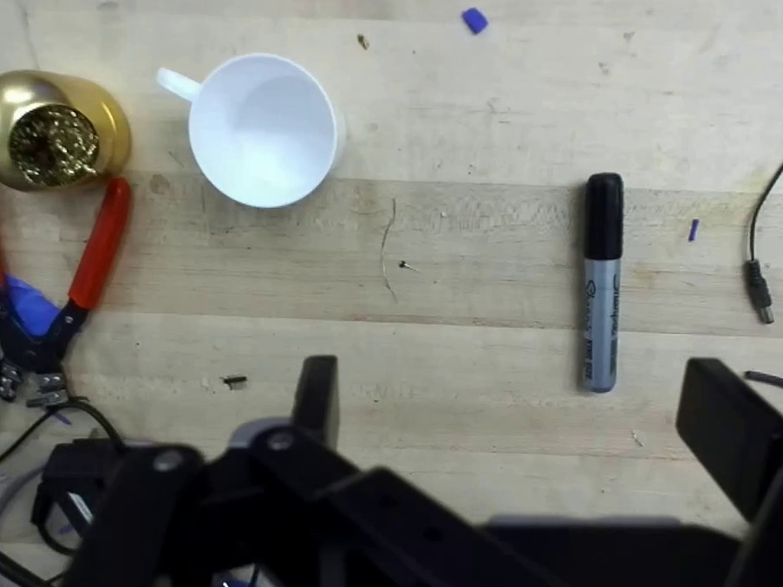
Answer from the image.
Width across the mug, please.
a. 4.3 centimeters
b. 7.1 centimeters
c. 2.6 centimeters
b

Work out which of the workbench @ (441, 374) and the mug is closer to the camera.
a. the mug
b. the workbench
a

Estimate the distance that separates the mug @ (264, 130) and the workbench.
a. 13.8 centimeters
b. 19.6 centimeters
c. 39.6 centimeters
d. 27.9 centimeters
b

